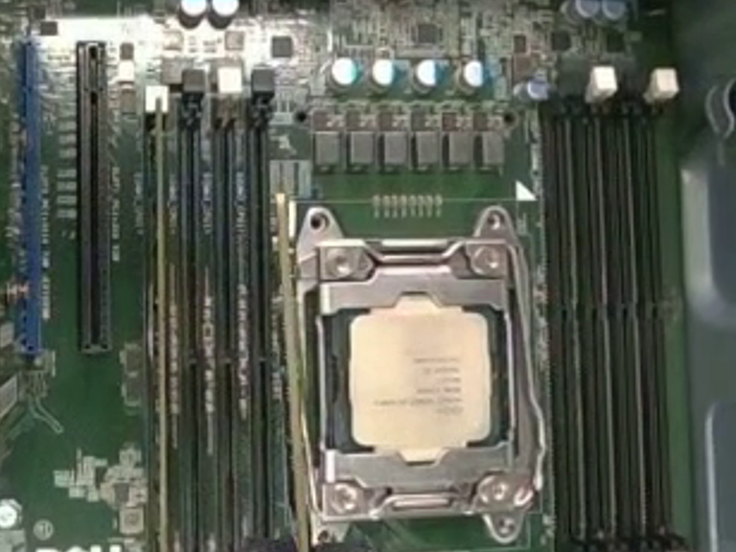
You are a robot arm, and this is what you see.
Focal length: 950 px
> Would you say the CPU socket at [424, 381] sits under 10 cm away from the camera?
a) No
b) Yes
a) No
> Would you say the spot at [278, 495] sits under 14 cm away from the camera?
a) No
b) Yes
a) No
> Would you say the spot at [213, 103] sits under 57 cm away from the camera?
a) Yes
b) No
a) Yes
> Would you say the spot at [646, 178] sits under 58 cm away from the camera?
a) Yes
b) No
a) Yes
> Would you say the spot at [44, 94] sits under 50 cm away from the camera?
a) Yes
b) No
a) Yes
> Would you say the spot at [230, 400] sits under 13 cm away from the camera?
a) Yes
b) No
b) No
